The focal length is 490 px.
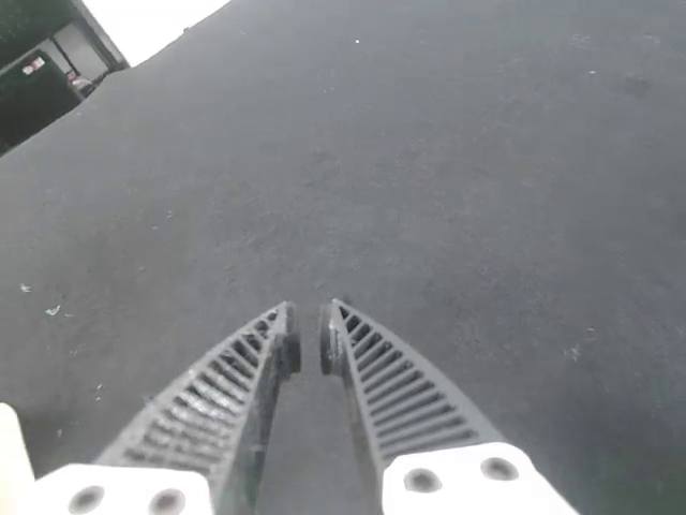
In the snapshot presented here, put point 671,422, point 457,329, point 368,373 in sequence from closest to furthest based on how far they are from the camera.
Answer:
point 368,373, point 671,422, point 457,329

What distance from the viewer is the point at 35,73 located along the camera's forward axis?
2574mm

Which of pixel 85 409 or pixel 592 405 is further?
pixel 85 409

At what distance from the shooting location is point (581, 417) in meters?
0.166

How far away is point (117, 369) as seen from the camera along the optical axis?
0.772ft

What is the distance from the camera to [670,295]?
0.584ft

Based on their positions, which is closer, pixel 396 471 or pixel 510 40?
pixel 396 471

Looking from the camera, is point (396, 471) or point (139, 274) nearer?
point (396, 471)

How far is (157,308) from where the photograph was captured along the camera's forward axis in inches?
9.75

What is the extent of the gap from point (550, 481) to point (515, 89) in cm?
18.5

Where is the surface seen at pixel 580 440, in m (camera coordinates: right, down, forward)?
(0.081, 0.063, 0.163)

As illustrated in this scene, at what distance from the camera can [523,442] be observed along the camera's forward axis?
0.168 meters

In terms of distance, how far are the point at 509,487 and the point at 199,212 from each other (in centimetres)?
23.2

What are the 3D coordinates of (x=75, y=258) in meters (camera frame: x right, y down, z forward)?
(-0.153, 0.004, 0.286)

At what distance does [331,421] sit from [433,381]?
10.0 cm

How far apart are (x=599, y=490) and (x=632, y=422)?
25mm

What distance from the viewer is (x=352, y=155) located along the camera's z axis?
0.263 metres

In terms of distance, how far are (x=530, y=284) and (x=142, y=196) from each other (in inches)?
8.87

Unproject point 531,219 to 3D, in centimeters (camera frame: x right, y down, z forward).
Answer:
(8.4, -1.4, 21.1)

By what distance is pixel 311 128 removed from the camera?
0.283 m

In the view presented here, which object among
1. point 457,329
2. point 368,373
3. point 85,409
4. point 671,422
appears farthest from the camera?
point 85,409

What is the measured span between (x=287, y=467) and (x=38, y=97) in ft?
9.674

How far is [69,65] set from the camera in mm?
2752
